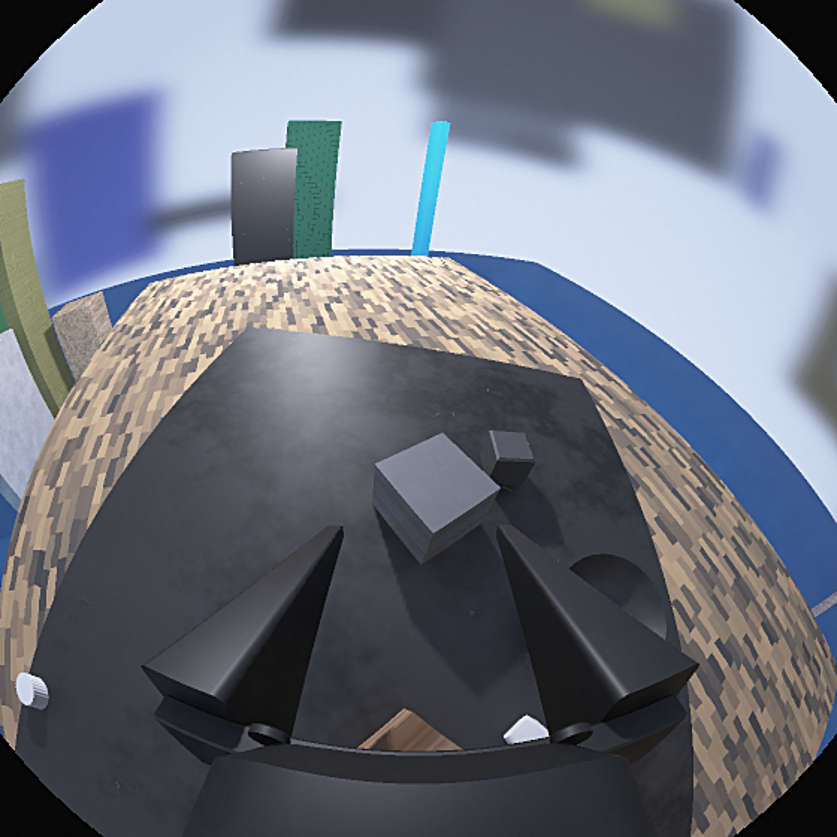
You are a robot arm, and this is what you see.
I need the approach-axis distance from the fingertips to the block @ <432, 495>. Tell me briefly. -> That'd be 0.044 metres.
What's nearer the fingertips, the point at <218, 380> or the block @ <507, 458>? Tell me briefly. -> the block @ <507, 458>
Robot self-check: advance 0.055 metres in gripper direction; still short of the point at <174, 534>? True or false? -> False.
Is the point at <402, 410> on the gripper's right or left side? Tell me briefly. -> That's left.
